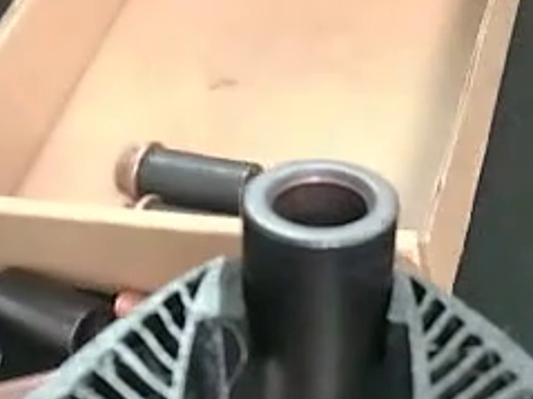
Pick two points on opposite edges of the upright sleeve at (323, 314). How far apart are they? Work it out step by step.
True span ~ 1.8 cm
Opposite edges: (248, 314), (386, 314)
Apparent span = 386 - 248 = 138 px
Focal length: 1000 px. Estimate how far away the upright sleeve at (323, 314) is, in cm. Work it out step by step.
Distance = focal length * true span / apparent span = 1000 * 1.8 / 138 = 13.0 cm
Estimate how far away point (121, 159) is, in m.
0.312
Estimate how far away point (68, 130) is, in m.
0.353
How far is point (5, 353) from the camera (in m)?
0.294
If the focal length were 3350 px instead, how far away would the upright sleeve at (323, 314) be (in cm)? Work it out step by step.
Distance = focal length * true span / apparent span = 3350 * 1.8 / 138 = 43.7 cm
